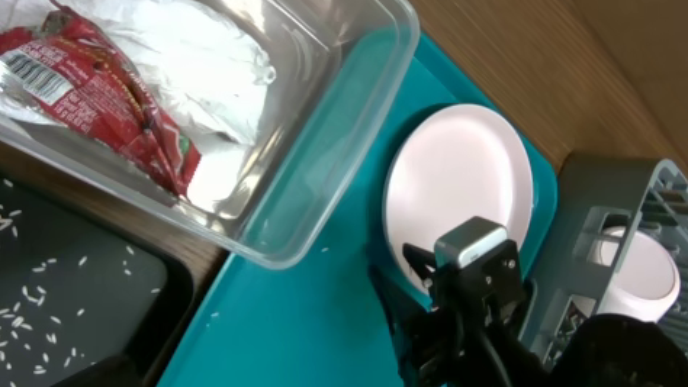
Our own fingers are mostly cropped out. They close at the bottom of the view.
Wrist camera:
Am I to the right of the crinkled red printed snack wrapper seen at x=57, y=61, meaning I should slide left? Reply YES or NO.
YES.
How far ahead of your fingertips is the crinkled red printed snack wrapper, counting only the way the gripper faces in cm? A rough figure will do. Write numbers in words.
Eighteen centimetres.
